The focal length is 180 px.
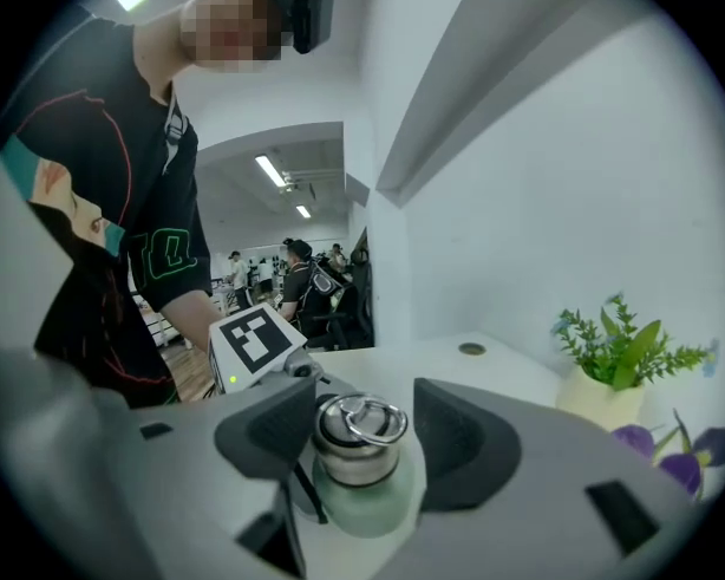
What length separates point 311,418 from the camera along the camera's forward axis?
81mm

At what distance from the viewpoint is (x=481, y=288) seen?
1.516 feet

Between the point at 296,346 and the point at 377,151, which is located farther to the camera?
the point at 377,151

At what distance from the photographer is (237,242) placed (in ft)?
11.18

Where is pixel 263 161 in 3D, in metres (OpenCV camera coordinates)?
(-1.586, -2.075, 2.290)

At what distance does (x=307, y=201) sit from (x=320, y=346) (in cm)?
339.4

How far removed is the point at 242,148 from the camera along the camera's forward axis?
1171 mm

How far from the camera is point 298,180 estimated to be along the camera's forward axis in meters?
3.07

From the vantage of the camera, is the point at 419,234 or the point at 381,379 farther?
the point at 419,234

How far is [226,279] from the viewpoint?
3303mm

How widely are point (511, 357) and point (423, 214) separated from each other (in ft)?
2.29

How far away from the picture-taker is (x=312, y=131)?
1.15 m

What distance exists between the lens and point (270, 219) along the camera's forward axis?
3527 millimetres

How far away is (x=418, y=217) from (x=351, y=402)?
91.7 cm

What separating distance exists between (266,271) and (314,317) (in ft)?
9.73

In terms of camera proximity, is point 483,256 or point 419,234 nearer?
point 483,256

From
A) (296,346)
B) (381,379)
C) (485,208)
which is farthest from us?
(485,208)

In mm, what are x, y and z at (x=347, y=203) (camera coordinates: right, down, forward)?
(-335, -1956, 3801)

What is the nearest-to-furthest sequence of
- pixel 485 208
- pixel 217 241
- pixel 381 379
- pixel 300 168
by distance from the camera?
pixel 381 379, pixel 485 208, pixel 300 168, pixel 217 241

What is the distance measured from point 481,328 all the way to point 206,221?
16.152 ft

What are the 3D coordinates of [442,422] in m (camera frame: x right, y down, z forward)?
(0.033, 0.056, 0.061)

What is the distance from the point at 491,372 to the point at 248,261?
4.30 metres

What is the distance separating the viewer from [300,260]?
137.4 centimetres
